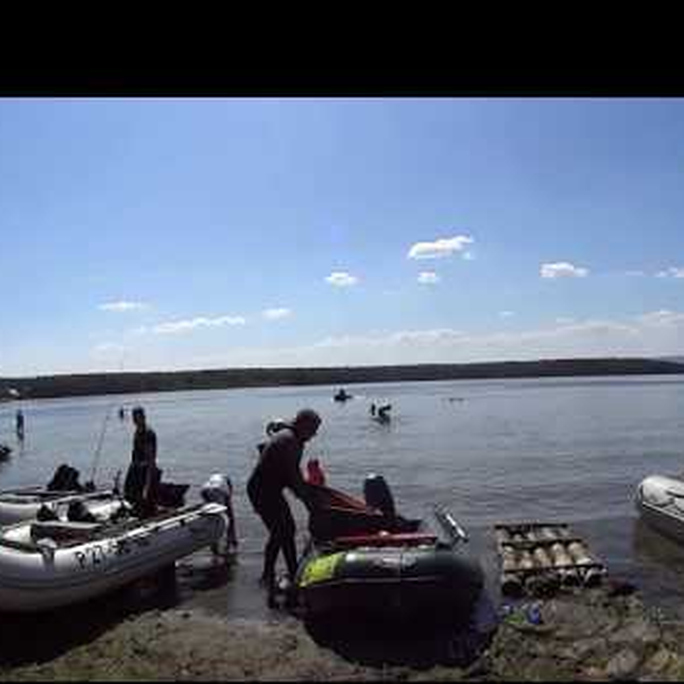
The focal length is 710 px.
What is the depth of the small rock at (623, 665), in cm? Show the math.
Edges: (606, 664), (641, 663)
True span ≈ 29.6 cm
Apparent span = √((641 - 606)² + (664 - 663)²) = 35 px
Distance from the camera = focal length × true span / apparent span = 710 × 29.6 / 35 = 600.5 cm
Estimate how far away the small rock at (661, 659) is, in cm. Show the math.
Edges: (644, 668), (677, 652)
True span ≈ 30.6 cm
Apparent span = √((677 - 644)² + (668 - 652)²) = 37 px
Distance from the camera = focal length × true span / apparent span = 710 × 30.6 / 37 = 587.2 cm
